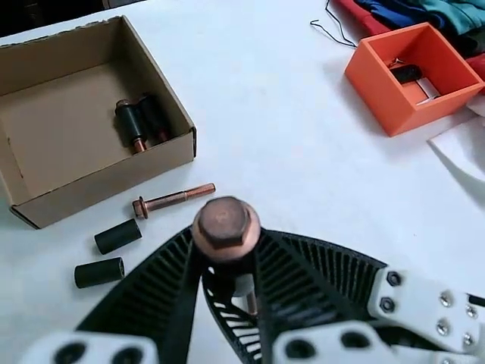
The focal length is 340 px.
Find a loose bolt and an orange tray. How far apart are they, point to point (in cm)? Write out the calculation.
Loose bolt: at (175, 199), depth ≈ 30.9 cm
Orange tray: at (379, 91), depth ≈ 37.1 cm
Difference in the image plane ≈ 23.7 cm
Depth difference = 37.1 − 30.9 = 6.2 cm
Total distance = √(difference in the image plane² + depth difference²) = √(23.7² + 6.2²) = 24.5 cm
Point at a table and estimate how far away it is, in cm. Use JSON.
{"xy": [288, 152], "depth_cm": 35.5}
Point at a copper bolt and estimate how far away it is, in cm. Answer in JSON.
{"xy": [226, 226], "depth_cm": 11.2}
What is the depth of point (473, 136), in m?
0.39
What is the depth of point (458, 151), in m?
0.38
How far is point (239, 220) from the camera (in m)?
0.11
